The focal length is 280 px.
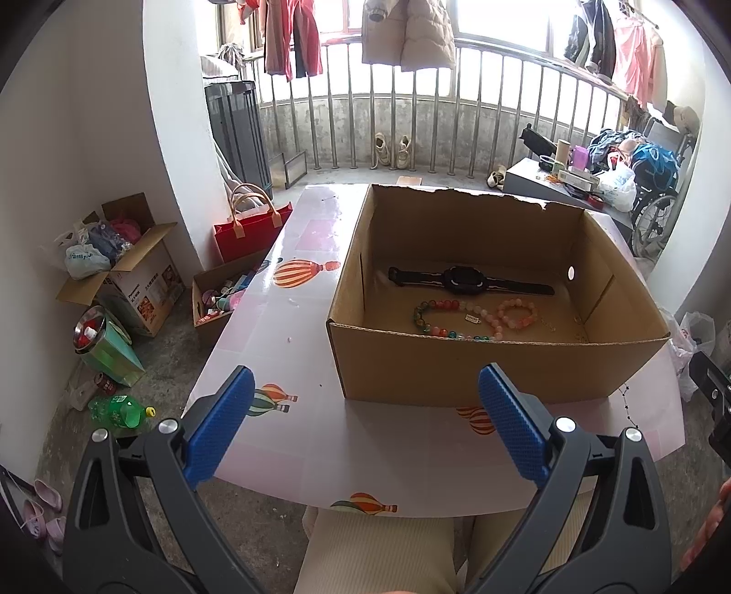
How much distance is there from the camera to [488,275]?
35.5 cm

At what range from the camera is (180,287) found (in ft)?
3.302

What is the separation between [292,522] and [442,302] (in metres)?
0.588

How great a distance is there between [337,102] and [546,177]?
147.3cm

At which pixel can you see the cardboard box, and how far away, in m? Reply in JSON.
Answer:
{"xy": [457, 370], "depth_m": 0.182}

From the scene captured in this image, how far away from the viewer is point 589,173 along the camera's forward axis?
30.31 inches

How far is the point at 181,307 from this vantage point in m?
0.963

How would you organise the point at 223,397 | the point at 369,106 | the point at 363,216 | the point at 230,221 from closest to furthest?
1. the point at 223,397
2. the point at 363,216
3. the point at 230,221
4. the point at 369,106

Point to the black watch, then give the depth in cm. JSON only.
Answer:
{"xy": [462, 280], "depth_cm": 33.3}

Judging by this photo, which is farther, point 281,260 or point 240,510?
point 240,510

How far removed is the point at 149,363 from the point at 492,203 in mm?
1113

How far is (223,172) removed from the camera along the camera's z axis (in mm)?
1000

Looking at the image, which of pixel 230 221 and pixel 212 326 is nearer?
pixel 212 326

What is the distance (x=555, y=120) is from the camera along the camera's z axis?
137.7 cm

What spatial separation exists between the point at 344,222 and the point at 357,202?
0.078 metres

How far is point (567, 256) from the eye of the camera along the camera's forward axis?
33.0 cm

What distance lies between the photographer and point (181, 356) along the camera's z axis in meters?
0.798

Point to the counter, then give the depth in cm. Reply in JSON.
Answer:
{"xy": [292, 347], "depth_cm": 29.1}

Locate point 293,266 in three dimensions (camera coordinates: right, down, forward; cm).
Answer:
(-10.6, -3.5, 39.1)

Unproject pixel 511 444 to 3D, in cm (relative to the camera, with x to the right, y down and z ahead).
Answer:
(4.6, 4.8, 7.1)
